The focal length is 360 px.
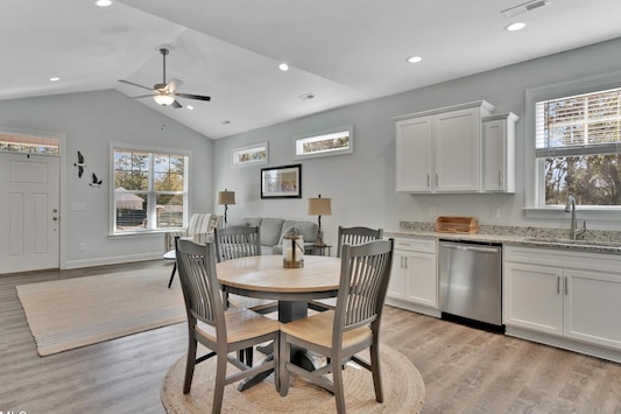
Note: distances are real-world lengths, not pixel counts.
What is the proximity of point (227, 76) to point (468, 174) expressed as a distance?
11.6 feet

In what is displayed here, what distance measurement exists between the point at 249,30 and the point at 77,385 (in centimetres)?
292

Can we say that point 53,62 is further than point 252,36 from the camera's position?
Yes

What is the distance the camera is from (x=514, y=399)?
2396 mm

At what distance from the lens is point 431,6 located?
2645mm

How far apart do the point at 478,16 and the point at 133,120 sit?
6228 millimetres

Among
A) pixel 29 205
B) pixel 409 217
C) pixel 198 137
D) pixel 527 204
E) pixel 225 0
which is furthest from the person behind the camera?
pixel 198 137

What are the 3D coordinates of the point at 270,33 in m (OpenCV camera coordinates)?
(-0.34, -1.48, 3.04)

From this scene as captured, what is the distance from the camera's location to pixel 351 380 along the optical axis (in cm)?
253

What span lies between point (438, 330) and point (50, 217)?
6185mm

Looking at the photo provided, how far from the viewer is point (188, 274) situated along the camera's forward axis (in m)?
2.15

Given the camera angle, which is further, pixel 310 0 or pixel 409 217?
pixel 409 217

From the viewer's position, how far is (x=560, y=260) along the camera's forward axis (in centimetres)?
316

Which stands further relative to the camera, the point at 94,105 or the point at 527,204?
the point at 94,105

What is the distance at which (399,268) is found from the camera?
4234mm

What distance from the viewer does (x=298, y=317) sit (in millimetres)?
2615

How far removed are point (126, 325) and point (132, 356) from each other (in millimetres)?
736

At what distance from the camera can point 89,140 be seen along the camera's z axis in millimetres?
6337

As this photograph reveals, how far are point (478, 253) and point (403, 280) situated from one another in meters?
0.89

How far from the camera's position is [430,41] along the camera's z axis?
3245mm

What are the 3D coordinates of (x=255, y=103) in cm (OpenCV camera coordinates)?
(-91, -172, 591)

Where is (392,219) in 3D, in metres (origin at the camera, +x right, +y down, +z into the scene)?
(1.07, 0.16, 4.91)

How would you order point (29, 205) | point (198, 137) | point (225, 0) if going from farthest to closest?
point (198, 137)
point (29, 205)
point (225, 0)
